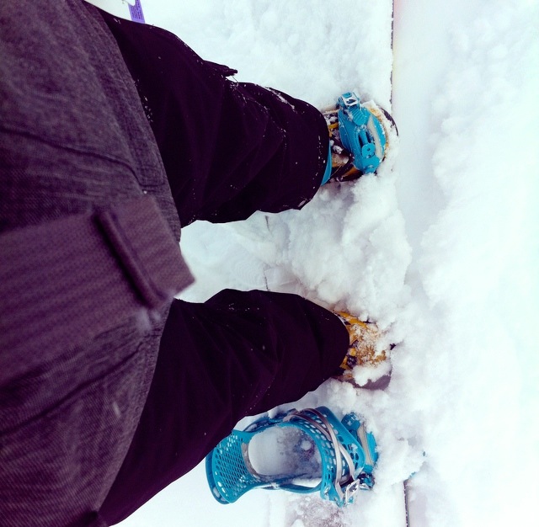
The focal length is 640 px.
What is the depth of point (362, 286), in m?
1.10
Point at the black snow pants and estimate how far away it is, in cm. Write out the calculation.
Location: (232, 326)
Edges: (189, 469), (227, 69)
Size in pixels = √((227 - 189)² + (469 - 69)²) = 402 px
Physical size ≈ 50.0 cm
Distance from the camera = focal length × physical size / size in pixels = 640 × 50.0 / 402 = 79.6 cm
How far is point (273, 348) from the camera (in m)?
0.86
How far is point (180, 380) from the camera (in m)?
0.74
